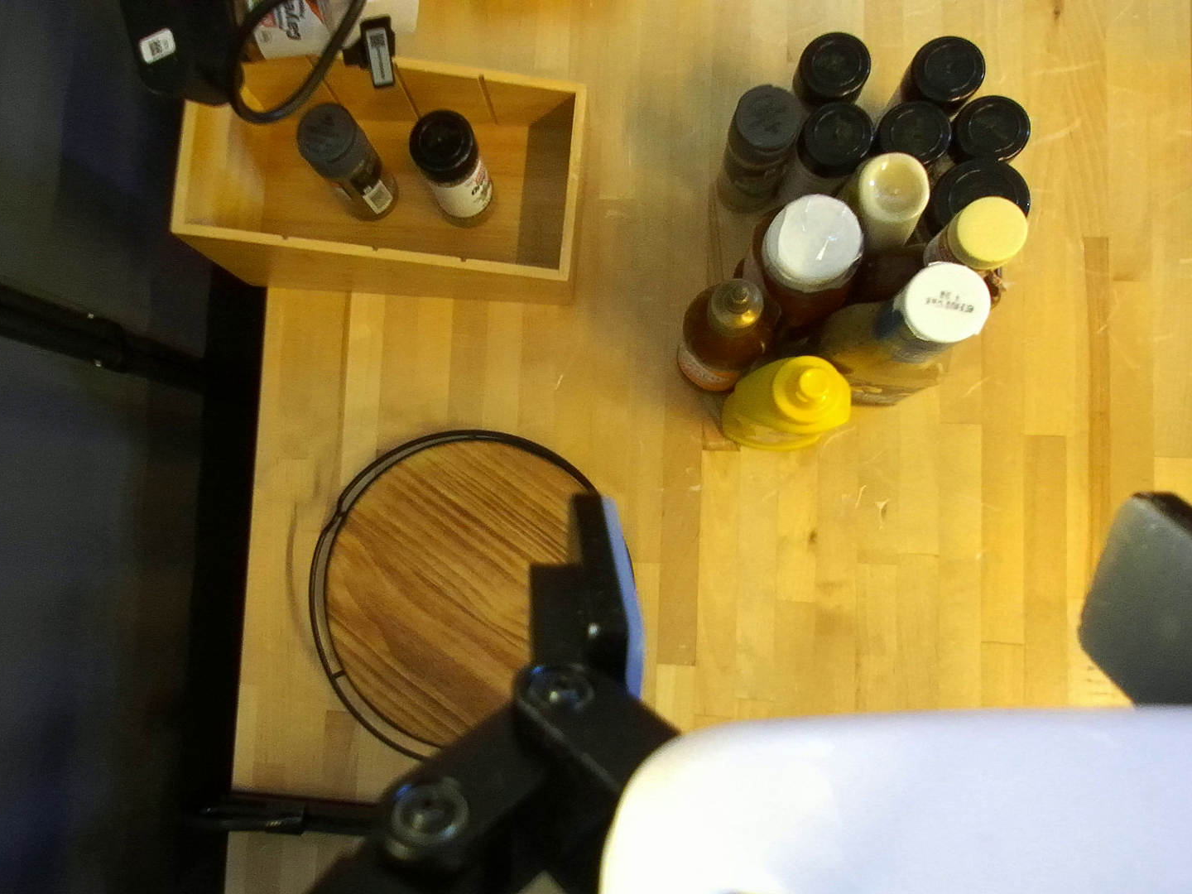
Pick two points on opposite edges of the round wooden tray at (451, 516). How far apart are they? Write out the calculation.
Real size ≈ 24.2 cm
Edge pixels: (369, 730), (492, 432)
Size in the image = √((492 − 369)² + (730 − 432)²) = 322 px
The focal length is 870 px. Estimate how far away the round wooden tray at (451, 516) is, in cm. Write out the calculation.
Distance = focal length × real size ÷ size in the image = 870 × 24.2 ÷ 322 = 65.4 cm
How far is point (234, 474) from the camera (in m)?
0.968
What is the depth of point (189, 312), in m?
0.905
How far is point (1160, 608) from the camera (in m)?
0.134
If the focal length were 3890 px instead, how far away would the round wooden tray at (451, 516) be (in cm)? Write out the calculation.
Distance = focal length × real size ÷ size in the image = 3890 × 24.2 ÷ 322 = 292.4 cm
